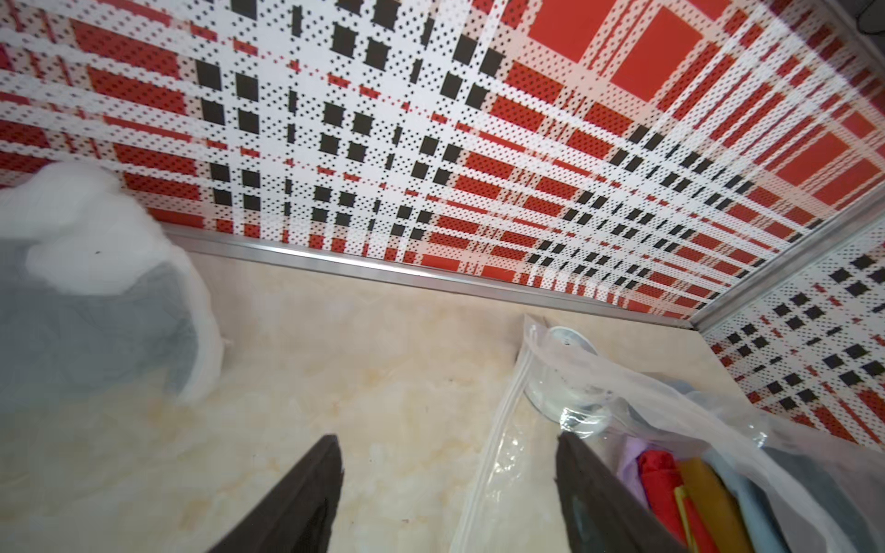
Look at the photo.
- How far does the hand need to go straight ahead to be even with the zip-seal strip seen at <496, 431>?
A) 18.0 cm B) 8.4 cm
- A)
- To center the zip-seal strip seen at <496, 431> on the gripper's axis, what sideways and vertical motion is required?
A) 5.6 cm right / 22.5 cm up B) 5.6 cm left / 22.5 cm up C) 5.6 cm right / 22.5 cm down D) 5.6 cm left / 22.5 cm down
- C)
